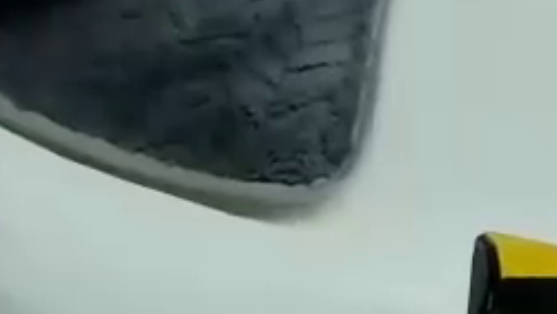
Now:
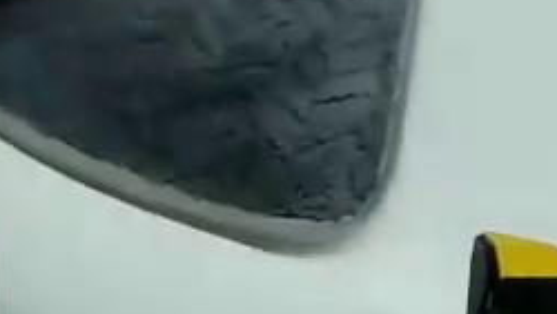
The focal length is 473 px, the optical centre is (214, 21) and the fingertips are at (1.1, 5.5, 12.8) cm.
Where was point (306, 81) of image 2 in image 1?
[279, 52]
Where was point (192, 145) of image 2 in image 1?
[166, 114]
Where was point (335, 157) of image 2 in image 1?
[308, 122]
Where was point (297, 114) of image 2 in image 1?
[270, 82]
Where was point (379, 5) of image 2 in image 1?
out of view
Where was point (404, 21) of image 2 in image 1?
out of view
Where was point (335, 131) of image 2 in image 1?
[308, 97]
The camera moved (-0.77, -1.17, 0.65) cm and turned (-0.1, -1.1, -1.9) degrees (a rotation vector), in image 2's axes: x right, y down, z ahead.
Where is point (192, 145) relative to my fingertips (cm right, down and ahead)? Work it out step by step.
Same point in image 1: (166, 114)
Lens distortion: small
With the camera's turn undone = (166, 114) rotated by (0.1, 1.1, 1.9) degrees = (172, 111)
Disparity in y = 111 - 145 = -34 px
Pixels from centre = 111 - 21 = 90 px
Depth = (focal length * move down - pixels from centre * move ahead) / disparity = (473 * (-1.17) - 90 * 0.65) / (-34) = (-553.41 - 58.5) / (-34) = -611.91 / (-34) = 18.0 cm
Right of the camera: about -0.9 cm
Down from the camera: about 4.9 cm
Offset = (right, down, depth) - fingertips = (-0.9, 4.9, 18.0) - (1.1, 5.5, 12.8) = (-2.0, -0.6, 5.2) cm
Between the fingers? no
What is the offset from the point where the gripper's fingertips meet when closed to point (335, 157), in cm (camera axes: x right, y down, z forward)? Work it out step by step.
Same point in image 1: (308, 122)
Lens distortion: too large to triangulate
Depth by eye: about 17.5 cm
Right of the camera: about 4.7 cm
Down from the camera: about 5.3 cm
Offset = (right, down, depth) - fingertips = (4.7, 5.3, 17.5) - (1.1, 5.5, 12.8) = (3.6, -0.2, 4.7) cm
Between the fingers? no
